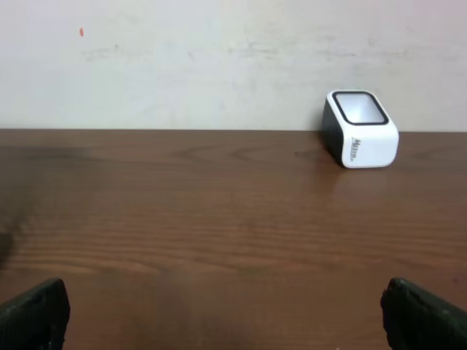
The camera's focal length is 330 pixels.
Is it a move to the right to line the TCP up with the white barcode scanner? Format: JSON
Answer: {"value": true}
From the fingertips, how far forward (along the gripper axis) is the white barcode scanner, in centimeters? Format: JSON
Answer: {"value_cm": 39.1}
